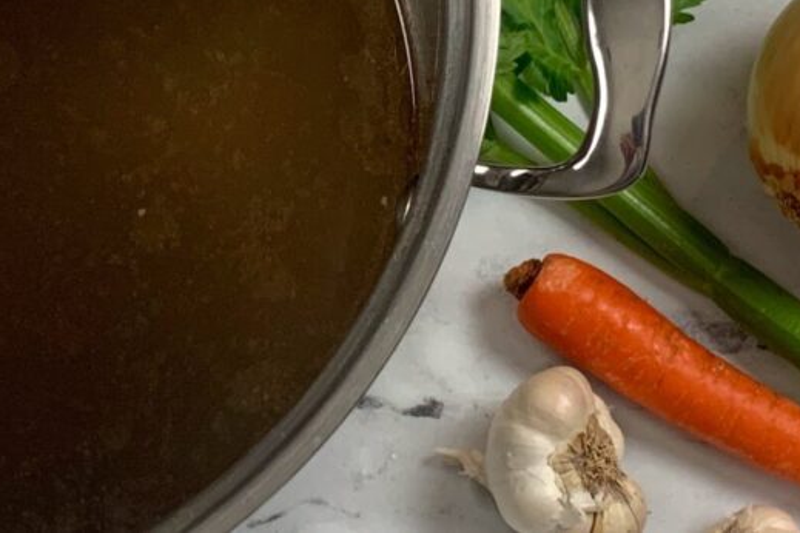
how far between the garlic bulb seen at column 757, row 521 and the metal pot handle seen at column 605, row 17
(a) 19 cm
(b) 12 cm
a
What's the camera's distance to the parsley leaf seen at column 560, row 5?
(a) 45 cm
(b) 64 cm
b
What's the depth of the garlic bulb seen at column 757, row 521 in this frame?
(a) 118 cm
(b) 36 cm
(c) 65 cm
c
